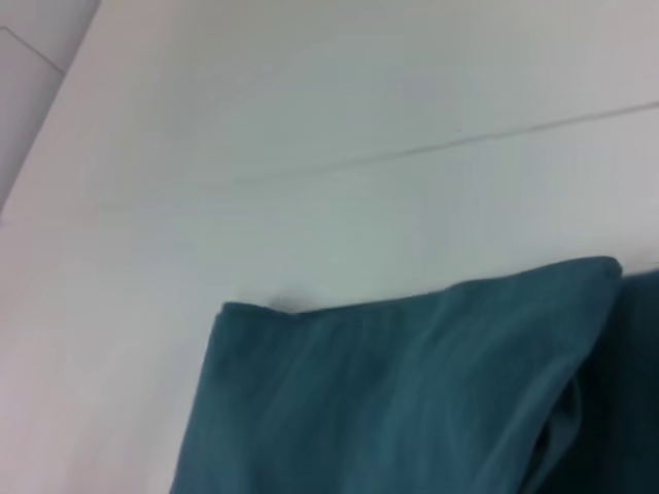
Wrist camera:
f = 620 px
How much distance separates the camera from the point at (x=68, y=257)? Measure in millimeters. About 578mm.
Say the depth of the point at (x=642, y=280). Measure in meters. The camera is 0.265m from the point at (x=642, y=280).
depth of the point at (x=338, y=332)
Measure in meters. 0.341m.
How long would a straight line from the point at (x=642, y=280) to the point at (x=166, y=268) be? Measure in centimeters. About 33.6cm, straight-line.
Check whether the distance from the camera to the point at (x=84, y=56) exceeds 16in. yes
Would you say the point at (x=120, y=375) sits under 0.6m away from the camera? yes
